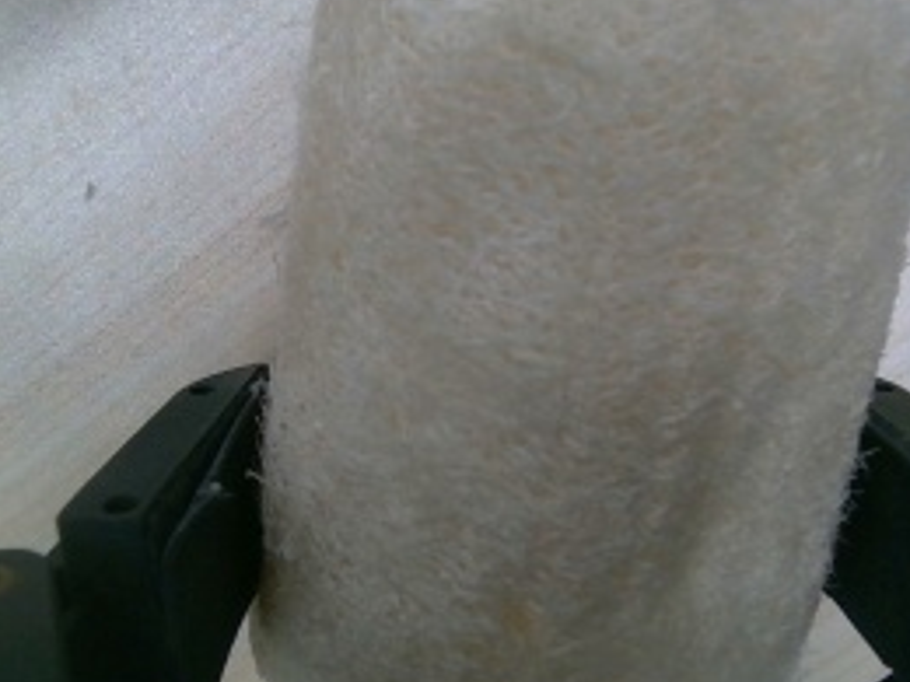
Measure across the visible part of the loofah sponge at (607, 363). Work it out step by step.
True size ≈ 5.6 cm
Edges: (281, 330), (869, 391)
Size in the image = √((869 - 281)² + (391 - 330)²) = 591 px
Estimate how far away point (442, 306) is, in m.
0.061
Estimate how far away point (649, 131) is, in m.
0.055
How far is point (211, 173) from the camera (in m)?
0.107
